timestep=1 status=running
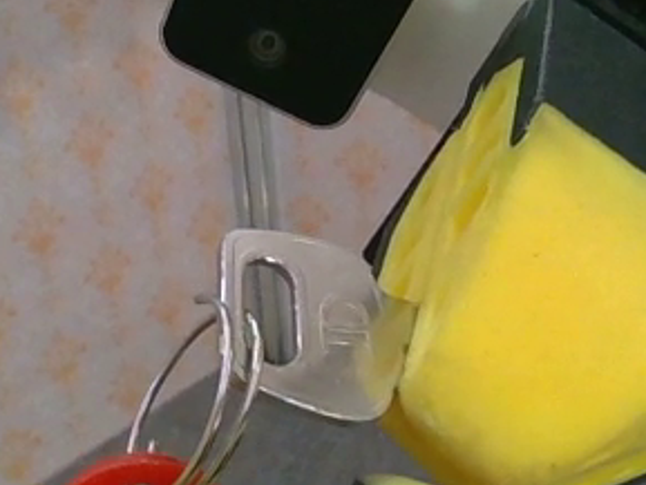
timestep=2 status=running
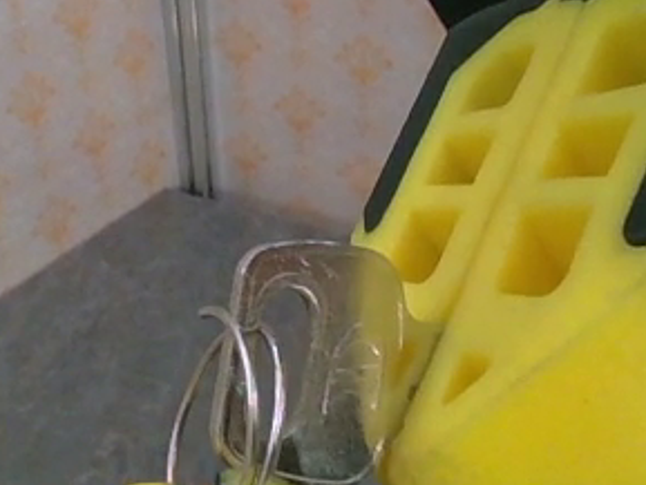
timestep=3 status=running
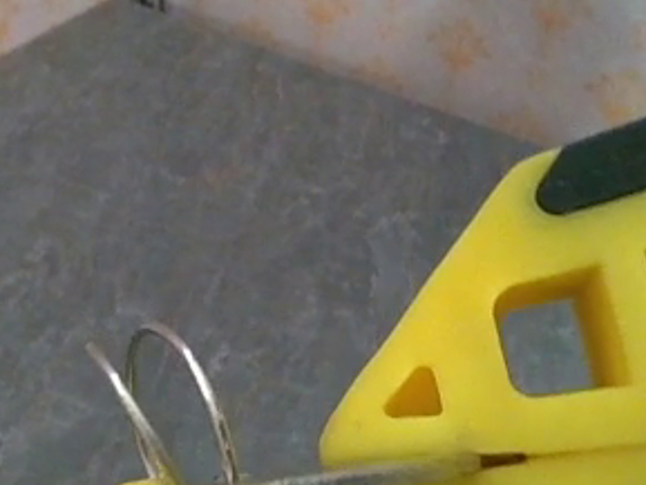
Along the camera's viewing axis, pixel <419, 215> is 664 millimetres out.
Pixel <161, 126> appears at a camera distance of 715 millimetres.
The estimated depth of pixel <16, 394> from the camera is 491 millimetres.
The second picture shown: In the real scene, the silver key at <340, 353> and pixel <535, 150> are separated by 33 millimetres, point to point.
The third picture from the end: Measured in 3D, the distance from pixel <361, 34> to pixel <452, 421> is 91 millimetres.
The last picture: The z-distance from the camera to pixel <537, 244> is 80 millimetres.
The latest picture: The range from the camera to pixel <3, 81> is 741 millimetres.
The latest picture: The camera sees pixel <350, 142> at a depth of 728 millimetres.
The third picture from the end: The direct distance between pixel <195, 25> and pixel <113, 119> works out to 658 millimetres.
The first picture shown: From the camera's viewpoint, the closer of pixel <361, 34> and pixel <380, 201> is pixel <361, 34>.
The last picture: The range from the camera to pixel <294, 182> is 678 millimetres.
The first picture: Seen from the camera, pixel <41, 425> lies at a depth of 771 millimetres.
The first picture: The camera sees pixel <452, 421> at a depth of 93 millimetres.
